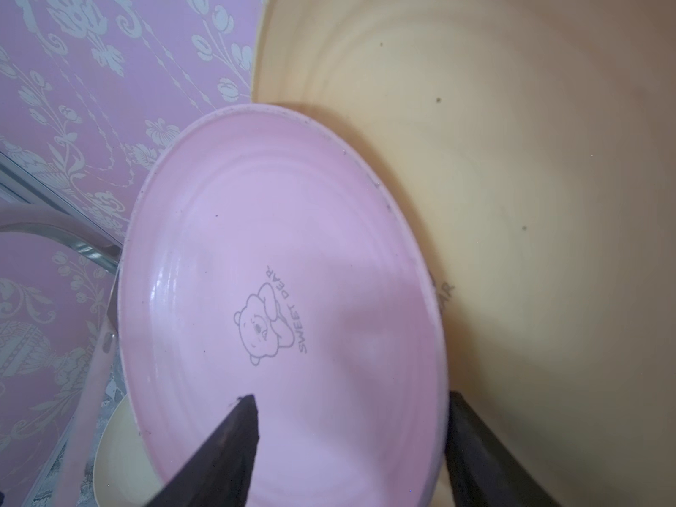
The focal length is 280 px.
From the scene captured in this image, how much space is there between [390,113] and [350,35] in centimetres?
3.1

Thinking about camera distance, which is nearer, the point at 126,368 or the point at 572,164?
the point at 572,164

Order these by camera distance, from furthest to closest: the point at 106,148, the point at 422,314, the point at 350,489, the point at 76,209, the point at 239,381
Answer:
1. the point at 76,209
2. the point at 106,148
3. the point at 239,381
4. the point at 350,489
5. the point at 422,314

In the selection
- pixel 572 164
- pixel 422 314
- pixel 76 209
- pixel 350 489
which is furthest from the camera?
pixel 76 209

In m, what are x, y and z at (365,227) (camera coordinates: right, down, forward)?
(0.010, -0.009, 0.103)

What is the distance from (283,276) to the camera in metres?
0.139

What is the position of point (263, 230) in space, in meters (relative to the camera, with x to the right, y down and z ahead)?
(-0.037, -0.011, 0.142)

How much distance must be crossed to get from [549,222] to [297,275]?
0.318ft

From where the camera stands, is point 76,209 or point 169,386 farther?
point 76,209

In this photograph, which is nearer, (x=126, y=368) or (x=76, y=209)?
(x=126, y=368)

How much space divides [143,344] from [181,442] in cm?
5.9

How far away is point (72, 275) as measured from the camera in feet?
1.900

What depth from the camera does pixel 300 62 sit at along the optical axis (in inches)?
4.57

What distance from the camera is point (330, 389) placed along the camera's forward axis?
0.128m

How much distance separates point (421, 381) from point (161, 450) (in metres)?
0.163

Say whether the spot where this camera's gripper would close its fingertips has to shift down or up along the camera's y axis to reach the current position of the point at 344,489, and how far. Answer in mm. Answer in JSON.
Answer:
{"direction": "down", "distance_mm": 43}

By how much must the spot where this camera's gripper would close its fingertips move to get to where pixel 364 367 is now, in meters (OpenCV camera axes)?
(0.008, -0.006, 0.018)

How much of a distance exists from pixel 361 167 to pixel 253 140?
59mm

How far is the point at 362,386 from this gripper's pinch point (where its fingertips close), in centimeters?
2.2

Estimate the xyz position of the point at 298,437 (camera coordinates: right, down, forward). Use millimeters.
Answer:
(-19, 84, 141)

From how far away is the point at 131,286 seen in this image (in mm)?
181

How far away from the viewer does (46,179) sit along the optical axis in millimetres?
495

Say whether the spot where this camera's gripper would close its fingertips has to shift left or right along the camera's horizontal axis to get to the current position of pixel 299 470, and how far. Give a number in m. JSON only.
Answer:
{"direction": "left", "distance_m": 0.020}

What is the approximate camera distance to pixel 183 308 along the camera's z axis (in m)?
0.182

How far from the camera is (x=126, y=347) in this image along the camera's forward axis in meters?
0.180

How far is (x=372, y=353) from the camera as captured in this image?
11.0 centimetres

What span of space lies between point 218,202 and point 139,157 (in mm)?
352
